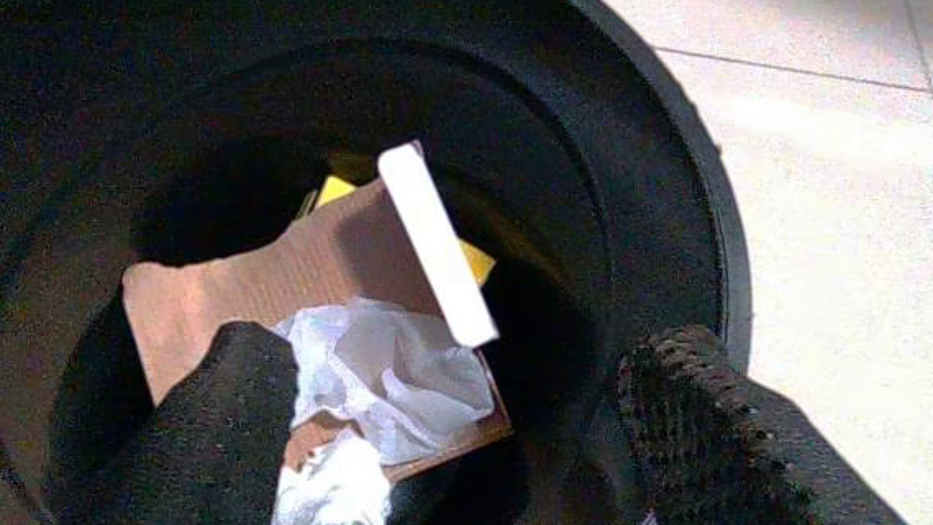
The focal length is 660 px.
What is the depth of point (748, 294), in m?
0.166
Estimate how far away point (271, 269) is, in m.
0.323
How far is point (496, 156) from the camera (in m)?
0.270
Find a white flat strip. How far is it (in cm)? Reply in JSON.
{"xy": [438, 243], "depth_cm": 27.6}
